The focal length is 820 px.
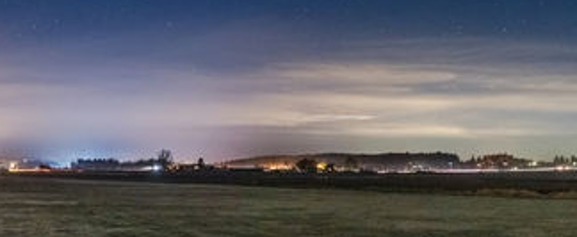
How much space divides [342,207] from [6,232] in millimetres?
17790

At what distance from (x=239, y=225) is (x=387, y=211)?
986 centimetres

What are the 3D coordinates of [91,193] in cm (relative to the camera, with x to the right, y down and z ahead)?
(-1275, 485, 5261)

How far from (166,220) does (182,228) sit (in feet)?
13.3

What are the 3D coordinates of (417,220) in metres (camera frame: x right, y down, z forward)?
(4.24, 3.36, 27.62)

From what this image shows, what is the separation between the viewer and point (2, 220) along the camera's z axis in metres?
25.6

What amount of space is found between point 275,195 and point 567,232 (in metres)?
29.7

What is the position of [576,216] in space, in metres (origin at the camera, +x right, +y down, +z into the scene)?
(10.12, 3.46, 29.90)

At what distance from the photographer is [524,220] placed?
27791 millimetres

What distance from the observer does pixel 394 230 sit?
23.0m

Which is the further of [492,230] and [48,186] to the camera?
[48,186]

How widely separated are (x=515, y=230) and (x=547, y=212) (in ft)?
31.3

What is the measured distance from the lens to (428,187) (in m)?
68.1

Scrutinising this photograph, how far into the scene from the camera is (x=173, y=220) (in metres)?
27.0

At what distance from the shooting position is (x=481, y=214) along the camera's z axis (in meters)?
30.7

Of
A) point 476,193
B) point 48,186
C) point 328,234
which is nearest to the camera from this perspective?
point 328,234

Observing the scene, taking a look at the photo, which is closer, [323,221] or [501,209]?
[323,221]

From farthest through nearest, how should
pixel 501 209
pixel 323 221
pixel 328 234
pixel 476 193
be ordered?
1. pixel 476 193
2. pixel 501 209
3. pixel 323 221
4. pixel 328 234

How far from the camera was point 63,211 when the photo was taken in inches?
1233

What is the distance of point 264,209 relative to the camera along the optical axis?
34.1m

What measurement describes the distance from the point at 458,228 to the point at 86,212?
46.5ft

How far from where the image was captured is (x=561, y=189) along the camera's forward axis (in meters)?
64.3
